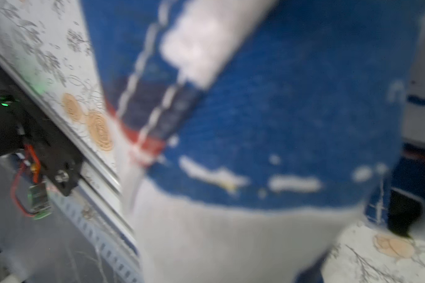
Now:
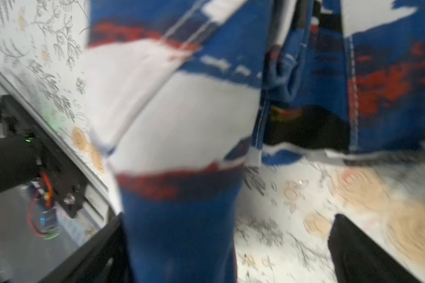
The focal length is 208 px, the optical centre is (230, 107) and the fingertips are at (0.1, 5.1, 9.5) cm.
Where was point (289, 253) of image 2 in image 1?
[343, 267]
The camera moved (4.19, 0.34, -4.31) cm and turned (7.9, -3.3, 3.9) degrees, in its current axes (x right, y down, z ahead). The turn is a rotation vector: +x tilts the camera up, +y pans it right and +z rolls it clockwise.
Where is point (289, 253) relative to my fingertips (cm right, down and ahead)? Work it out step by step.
Same point in image 1: (343, 267)
Lens distortion: small
With the camera's turn undone = (343, 267) rotated by (-7.9, 3.3, -3.9) degrees = (389, 316)
Disparity in x = 389 - 289 = 100 px
Pixels from centre = 389 - 230 = 159 px
Depth = (focal length × move right - pixels from centre × move ahead) / disparity = (208 × 4.19 - 159 × (-4.31)) / 100 = (871.52 - (-685.29)) / 100 = 1556.81 / 100 = 15.6 cm
Right of the camera ≈ 4.4 cm
Down from the camera ≈ 10.3 cm
From the fingertips = (right, down, depth) - fingertips = (4.4, 10.3, 15.6) - (0.1, 5.1, 9.5) = (4.3, 5.2, 6.1) cm
Would the fingertips close on that exact spot? no
